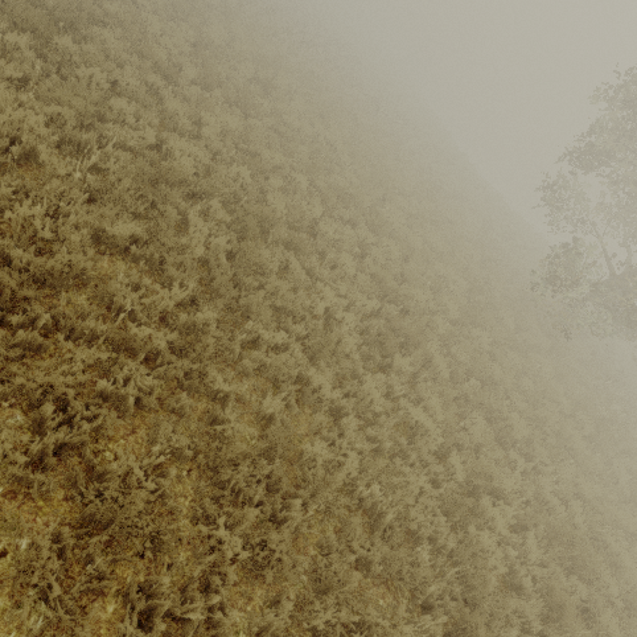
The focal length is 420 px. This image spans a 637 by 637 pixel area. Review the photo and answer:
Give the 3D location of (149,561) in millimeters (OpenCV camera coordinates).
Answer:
(-1510, 2141, 3943)

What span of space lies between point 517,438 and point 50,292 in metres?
8.64

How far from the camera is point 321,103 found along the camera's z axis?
17.3m

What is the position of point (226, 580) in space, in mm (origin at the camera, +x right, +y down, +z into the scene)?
(-816, 2283, 3927)

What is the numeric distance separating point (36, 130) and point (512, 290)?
16.2 meters

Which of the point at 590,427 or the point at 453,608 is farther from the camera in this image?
the point at 590,427

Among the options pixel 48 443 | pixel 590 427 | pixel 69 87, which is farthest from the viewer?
pixel 590 427

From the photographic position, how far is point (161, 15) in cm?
1210

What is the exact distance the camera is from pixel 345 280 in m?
9.27

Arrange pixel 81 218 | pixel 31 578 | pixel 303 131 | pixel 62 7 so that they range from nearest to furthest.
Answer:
1. pixel 31 578
2. pixel 81 218
3. pixel 62 7
4. pixel 303 131

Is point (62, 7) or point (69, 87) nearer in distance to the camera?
point (69, 87)

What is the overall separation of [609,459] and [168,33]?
17386 millimetres

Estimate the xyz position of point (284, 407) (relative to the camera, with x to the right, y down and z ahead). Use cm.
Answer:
(-48, 123, 608)

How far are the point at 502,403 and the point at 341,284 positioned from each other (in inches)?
194

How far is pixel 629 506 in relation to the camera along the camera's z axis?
10553 mm

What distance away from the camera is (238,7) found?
17886 millimetres

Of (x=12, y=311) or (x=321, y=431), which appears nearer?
(x=12, y=311)

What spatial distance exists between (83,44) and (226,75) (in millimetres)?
5311

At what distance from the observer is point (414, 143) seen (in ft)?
81.2

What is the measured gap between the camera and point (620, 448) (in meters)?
12.7

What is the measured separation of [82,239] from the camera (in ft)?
17.1
